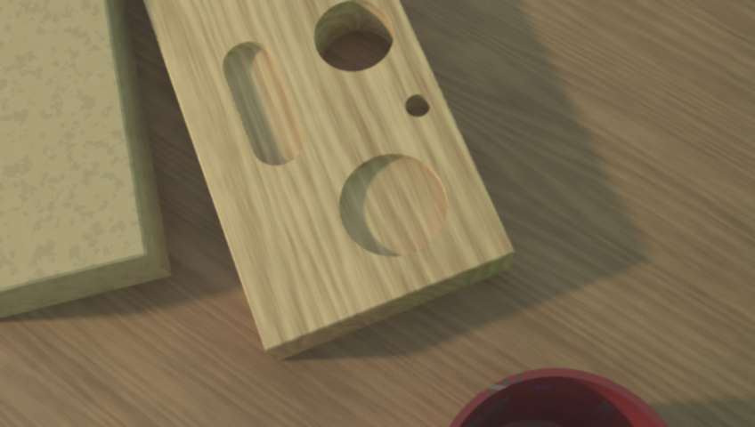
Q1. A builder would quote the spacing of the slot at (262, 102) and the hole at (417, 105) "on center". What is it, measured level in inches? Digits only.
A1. 2

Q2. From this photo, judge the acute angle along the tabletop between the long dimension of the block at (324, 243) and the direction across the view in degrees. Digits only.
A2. 69

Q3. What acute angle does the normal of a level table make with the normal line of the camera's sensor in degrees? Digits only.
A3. 18

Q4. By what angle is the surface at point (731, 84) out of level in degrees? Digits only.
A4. 0

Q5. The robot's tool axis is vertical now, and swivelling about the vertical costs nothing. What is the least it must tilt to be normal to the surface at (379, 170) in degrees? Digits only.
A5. 0

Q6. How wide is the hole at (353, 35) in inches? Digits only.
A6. 1

